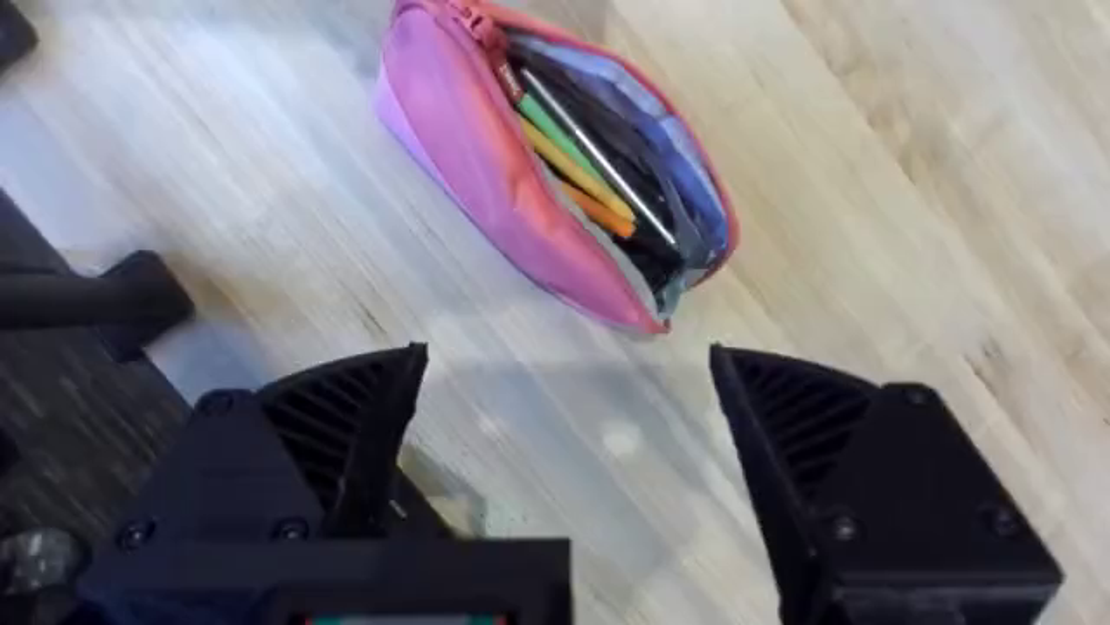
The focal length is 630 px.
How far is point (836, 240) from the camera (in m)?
0.424
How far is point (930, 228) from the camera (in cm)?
43.2
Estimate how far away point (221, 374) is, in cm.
38.0
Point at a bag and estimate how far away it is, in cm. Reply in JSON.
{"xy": [477, 165], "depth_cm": 33.5}
